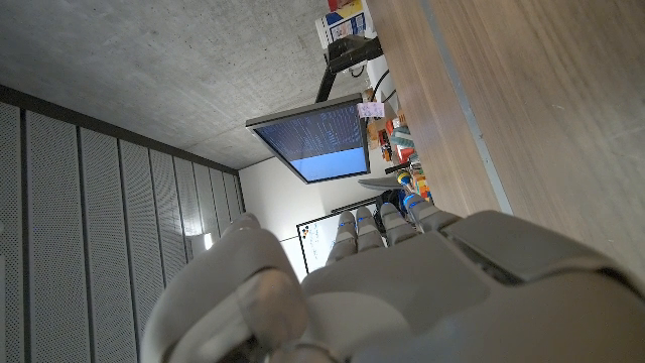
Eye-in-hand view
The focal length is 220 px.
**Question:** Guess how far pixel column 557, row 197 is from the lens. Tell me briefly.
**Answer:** About 17 cm.

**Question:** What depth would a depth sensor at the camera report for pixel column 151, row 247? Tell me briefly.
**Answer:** Depth: 161 cm.

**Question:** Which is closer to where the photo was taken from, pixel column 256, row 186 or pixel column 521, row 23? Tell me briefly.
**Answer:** It's pixel column 521, row 23.

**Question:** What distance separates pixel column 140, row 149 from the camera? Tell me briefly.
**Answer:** Somewhere near 171 cm.

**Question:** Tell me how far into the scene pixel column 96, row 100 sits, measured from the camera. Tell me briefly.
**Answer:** Around 134 cm.

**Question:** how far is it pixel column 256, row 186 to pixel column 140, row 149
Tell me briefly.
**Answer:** ~120 cm

